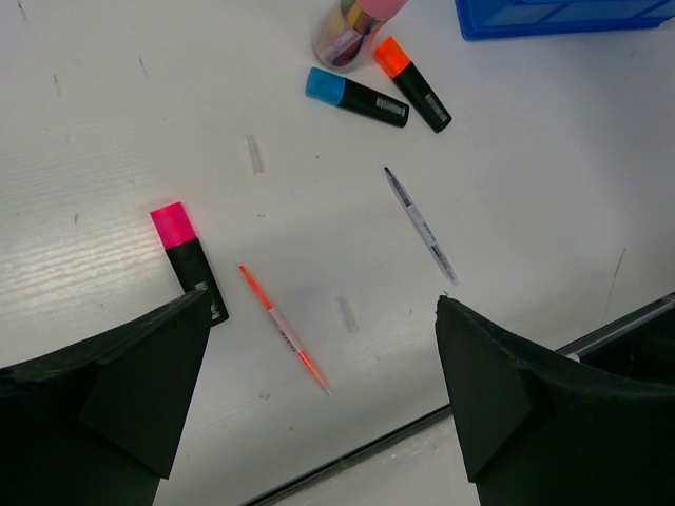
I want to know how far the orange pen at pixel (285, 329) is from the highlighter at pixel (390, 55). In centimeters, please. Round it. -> 28 cm
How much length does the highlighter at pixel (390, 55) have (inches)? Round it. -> 4 in
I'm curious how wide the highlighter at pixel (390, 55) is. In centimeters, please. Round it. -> 3 cm
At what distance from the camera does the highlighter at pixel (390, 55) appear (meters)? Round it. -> 0.40 m
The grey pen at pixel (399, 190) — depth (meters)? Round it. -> 0.42 m
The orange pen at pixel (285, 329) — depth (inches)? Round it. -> 15 in
